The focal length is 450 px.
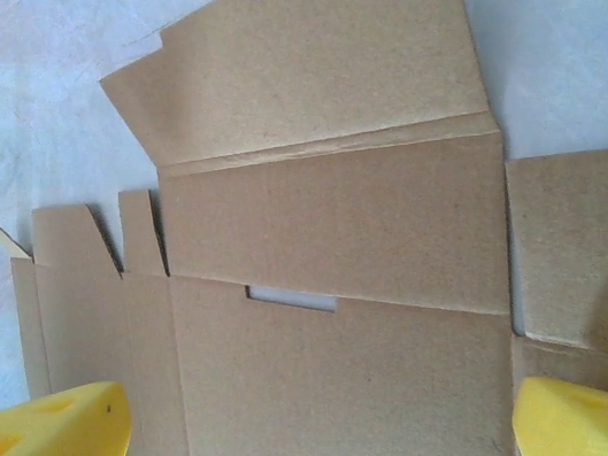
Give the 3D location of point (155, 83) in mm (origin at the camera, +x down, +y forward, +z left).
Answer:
(-52, 163, 53)

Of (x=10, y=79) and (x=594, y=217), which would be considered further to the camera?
(x=10, y=79)

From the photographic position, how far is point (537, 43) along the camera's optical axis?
8.9 cm

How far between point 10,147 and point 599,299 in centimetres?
36.1

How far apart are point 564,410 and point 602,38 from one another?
0.220 feet

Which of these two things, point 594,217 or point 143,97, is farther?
point 143,97

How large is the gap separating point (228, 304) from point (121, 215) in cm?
8.5

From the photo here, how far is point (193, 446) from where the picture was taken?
0.198m

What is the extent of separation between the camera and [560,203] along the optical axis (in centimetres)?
8.9

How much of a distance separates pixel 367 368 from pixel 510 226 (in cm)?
5.7

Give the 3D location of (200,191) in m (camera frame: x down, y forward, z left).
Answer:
(-0.014, 0.171, 0.039)

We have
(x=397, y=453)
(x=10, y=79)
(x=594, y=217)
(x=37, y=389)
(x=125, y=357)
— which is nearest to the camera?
(x=594, y=217)

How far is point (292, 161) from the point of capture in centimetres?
13.7

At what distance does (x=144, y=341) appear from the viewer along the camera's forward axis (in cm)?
21.8

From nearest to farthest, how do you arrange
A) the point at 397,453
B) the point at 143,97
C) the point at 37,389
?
the point at 397,453 < the point at 143,97 < the point at 37,389

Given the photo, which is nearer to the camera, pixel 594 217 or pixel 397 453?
pixel 594 217

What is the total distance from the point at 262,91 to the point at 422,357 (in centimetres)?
8.8

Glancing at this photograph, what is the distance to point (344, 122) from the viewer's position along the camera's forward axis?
0.122m

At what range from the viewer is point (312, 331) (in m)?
0.140

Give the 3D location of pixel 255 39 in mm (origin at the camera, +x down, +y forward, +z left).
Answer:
(-55, 131, 14)

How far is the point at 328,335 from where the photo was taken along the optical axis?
0.446ft

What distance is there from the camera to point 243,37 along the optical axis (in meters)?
0.134

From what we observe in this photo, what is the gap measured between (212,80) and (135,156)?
2.89 inches
